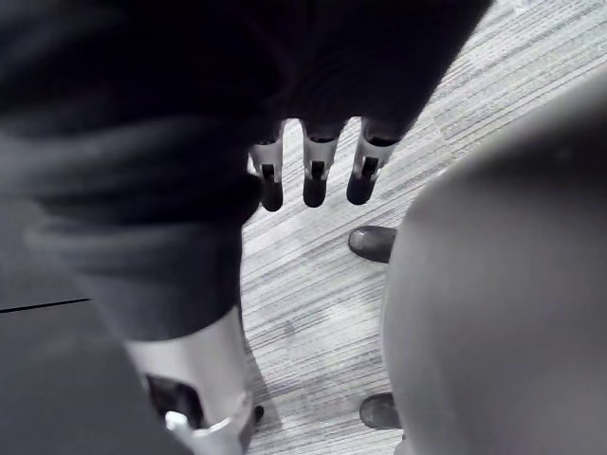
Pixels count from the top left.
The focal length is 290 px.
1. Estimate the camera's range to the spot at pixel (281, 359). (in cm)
68.2 cm
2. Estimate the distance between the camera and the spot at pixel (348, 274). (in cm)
62.4 cm
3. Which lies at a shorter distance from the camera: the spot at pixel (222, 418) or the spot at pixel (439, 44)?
the spot at pixel (439, 44)
